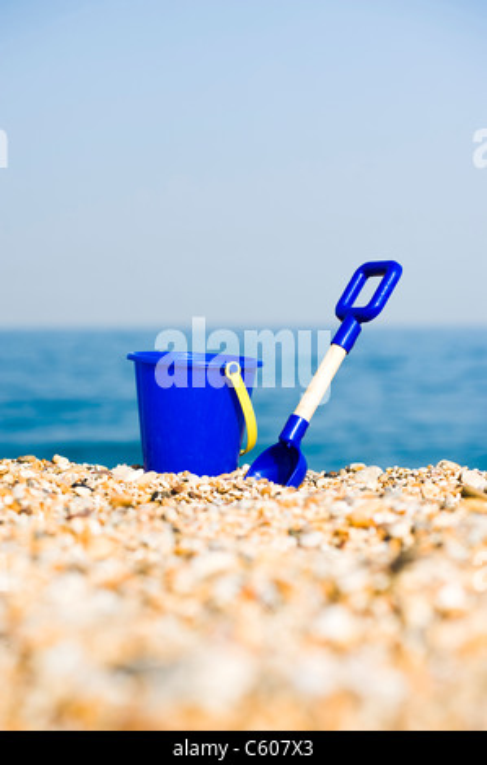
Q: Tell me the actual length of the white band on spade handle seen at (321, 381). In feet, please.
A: 0.3 feet
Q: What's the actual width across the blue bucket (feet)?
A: 0.5 feet
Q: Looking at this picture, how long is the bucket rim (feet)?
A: 0.6 feet
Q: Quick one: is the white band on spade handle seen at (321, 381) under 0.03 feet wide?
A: No
